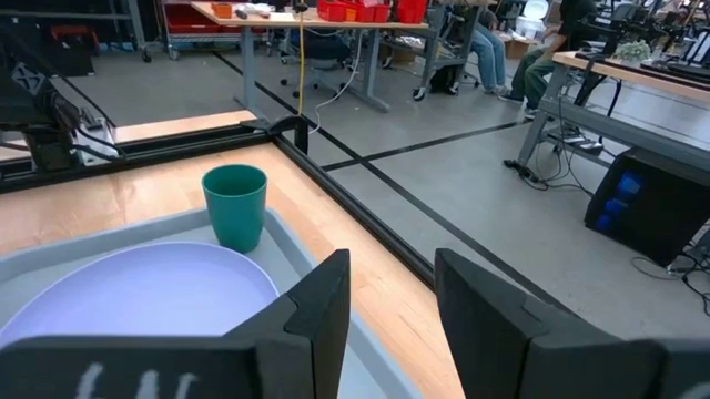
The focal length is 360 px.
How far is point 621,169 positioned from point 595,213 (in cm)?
29.3

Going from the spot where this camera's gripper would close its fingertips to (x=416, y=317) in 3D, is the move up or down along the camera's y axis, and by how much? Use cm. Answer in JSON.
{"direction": "down", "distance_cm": 12.2}

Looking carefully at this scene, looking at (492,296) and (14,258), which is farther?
(14,258)

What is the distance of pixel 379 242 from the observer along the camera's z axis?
21.09 inches

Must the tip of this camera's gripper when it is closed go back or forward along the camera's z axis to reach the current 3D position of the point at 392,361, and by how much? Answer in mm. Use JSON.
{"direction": "forward", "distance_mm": 246}

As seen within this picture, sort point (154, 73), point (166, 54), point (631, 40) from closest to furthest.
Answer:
point (631, 40), point (154, 73), point (166, 54)

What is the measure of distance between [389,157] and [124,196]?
2.110 m

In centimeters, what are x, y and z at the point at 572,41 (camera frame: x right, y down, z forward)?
(144.2, -106.3, 236.7)

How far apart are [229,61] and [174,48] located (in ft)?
1.970

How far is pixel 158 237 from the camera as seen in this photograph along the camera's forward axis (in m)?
0.483

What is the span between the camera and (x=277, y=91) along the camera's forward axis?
3435 mm

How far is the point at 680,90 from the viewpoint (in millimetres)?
1662

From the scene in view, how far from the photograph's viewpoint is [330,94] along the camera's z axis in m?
3.540

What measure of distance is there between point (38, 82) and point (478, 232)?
185.3cm

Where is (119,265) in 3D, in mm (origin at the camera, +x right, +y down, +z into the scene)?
(-270, 73, 404)

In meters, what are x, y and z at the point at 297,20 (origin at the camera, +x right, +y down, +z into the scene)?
(-0.403, -1.240, 2.450)

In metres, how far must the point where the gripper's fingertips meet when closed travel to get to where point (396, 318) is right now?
0.343

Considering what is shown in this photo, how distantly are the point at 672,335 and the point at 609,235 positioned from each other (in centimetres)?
64.5

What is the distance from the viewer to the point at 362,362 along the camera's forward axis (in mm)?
372

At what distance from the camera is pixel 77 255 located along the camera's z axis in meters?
0.439

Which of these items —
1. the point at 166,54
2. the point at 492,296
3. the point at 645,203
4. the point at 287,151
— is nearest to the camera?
the point at 492,296

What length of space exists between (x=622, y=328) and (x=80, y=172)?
187.6cm

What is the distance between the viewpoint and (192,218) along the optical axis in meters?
0.503

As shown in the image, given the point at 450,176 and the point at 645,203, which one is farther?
the point at 450,176

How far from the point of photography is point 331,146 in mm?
2606

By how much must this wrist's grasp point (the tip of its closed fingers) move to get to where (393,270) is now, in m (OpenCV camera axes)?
(0.040, 0.077, 0.383)

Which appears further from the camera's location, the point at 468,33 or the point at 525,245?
the point at 468,33
